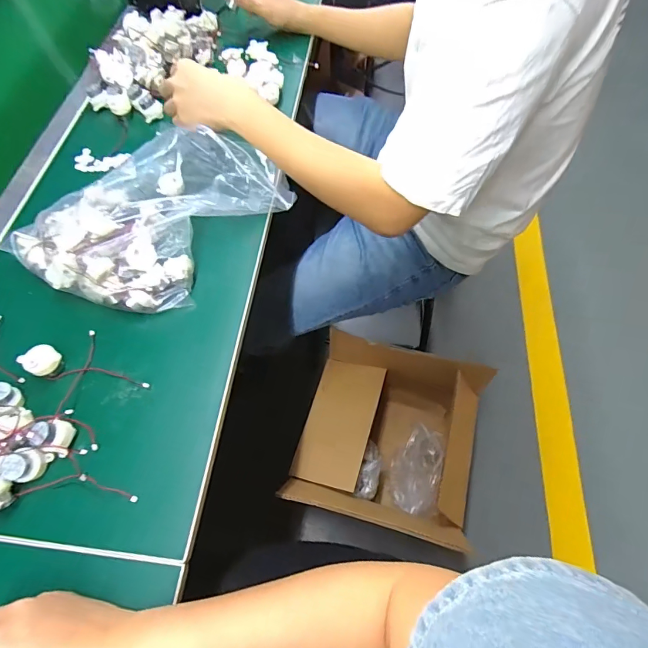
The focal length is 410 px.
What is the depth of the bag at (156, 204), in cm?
52.2
